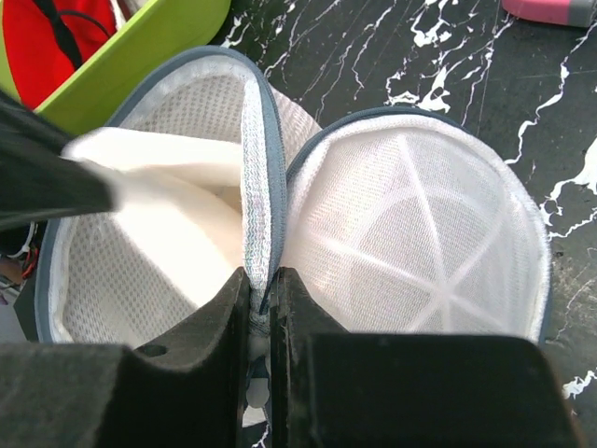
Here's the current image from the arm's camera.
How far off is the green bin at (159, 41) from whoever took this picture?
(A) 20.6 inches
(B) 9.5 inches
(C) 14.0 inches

(C)

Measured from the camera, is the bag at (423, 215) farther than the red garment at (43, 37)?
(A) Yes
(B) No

(B)

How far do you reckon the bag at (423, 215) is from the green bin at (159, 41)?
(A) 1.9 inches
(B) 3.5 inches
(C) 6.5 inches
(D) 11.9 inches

(D)

